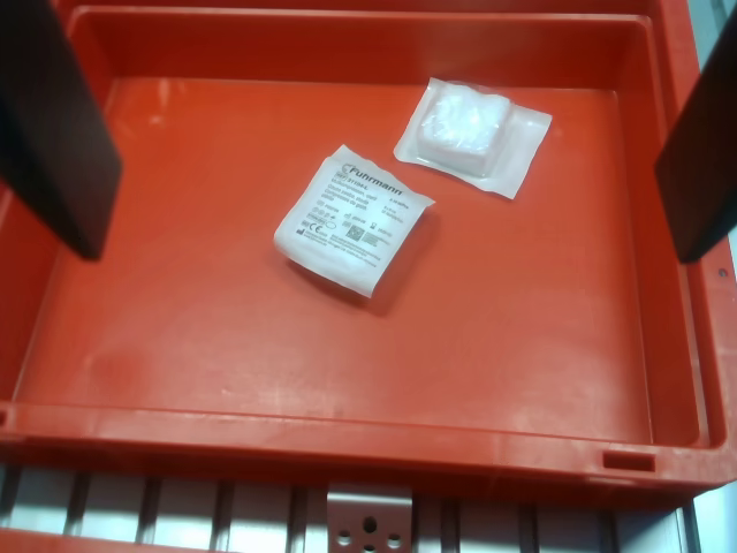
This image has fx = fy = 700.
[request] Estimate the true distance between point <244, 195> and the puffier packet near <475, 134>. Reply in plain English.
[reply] Looks like 0.154 m.
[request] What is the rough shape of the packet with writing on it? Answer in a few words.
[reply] Roughly square
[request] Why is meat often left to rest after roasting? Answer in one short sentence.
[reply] Resting helps the meat keep its juices when it is cut.
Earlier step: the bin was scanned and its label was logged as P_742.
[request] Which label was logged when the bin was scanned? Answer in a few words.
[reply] P_742
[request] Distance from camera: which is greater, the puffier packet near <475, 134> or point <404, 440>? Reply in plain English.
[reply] I'd go with the puffier packet near <475, 134>.
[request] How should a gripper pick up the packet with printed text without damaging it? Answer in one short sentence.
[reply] Grip it gently by its sides so the wrapper doesn't tear.
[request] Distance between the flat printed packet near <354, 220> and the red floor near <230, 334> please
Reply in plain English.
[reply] Roughly 0.099 m.
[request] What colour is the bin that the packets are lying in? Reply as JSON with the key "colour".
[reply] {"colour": "red"}
